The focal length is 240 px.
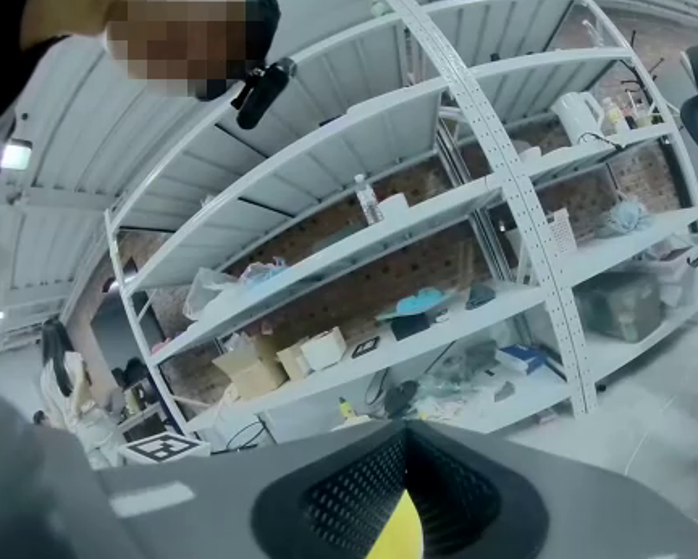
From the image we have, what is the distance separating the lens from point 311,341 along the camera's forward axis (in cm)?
100.8

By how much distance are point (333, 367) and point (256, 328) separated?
98.9cm

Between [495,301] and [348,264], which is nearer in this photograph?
[495,301]

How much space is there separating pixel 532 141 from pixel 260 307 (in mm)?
1900

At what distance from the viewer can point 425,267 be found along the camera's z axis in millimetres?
1372

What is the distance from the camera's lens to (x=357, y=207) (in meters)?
1.472

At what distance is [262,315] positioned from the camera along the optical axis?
1710mm

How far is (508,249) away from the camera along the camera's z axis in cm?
115.8

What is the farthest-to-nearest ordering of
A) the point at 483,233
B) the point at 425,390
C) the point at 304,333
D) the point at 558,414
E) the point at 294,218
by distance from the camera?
the point at 304,333
the point at 294,218
the point at 483,233
the point at 425,390
the point at 558,414

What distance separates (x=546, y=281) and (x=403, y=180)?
1007 millimetres

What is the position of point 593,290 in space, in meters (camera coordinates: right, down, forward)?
(1.013, 0.023, 0.704)

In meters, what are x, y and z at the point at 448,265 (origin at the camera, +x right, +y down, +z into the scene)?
(0.567, -0.087, 1.328)

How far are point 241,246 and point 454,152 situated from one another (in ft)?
4.599

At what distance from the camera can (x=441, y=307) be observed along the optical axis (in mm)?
987

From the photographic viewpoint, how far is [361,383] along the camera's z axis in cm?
146.9

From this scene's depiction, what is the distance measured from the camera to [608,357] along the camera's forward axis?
0.579 m

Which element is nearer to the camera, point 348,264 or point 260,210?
point 260,210

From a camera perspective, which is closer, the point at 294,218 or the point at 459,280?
the point at 459,280

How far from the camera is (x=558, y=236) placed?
0.824 m

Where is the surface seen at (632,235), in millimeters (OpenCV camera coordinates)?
(1115, -219, 571)

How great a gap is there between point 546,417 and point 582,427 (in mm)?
156

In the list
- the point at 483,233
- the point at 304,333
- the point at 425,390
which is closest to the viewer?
the point at 425,390

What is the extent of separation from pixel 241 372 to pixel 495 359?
122.9 centimetres
